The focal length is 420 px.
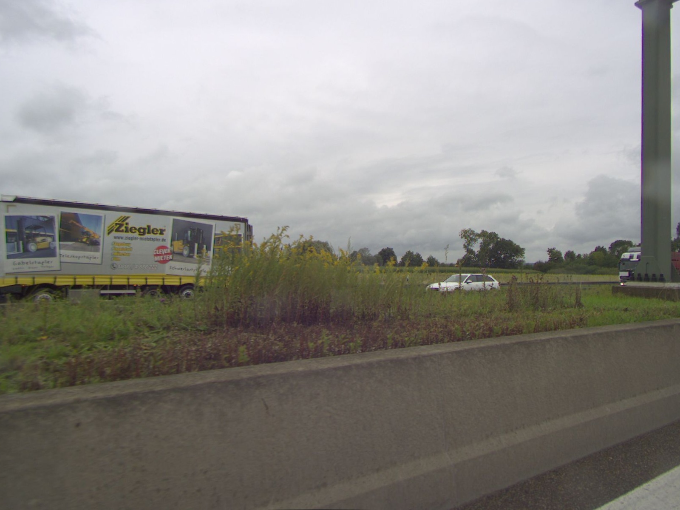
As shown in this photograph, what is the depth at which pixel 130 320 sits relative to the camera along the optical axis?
11.0ft

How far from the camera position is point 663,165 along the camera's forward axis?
9222 mm

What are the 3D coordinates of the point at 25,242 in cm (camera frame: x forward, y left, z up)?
(1613, 1252, 50)

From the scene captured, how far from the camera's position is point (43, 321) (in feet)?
10.5

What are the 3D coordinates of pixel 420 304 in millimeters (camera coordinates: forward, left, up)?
(4937, -944, -553)

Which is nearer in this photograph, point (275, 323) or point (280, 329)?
point (280, 329)

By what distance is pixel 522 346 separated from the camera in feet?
10.7

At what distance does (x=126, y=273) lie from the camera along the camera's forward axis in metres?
15.9

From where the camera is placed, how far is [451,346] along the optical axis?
2868 mm

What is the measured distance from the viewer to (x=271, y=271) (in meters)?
3.96

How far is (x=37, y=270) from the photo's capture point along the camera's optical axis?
1428cm

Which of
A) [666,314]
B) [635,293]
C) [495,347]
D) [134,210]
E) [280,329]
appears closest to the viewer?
[495,347]

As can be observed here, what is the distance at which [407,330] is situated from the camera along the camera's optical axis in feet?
11.1

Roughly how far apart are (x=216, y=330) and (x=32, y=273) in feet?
47.4

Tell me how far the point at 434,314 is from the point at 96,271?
14.8 metres

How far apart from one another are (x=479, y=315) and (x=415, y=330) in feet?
6.41

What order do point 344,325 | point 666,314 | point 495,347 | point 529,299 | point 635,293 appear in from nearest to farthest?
point 495,347 → point 344,325 → point 666,314 → point 529,299 → point 635,293

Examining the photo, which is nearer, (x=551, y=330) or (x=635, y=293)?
(x=551, y=330)

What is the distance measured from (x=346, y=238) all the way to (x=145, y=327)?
103 inches

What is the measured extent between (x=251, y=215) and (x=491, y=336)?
16.8 m

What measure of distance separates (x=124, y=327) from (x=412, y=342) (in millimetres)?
2232

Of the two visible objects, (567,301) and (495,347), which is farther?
(567,301)

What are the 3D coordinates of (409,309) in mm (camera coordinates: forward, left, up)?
(4906, -809, -612)
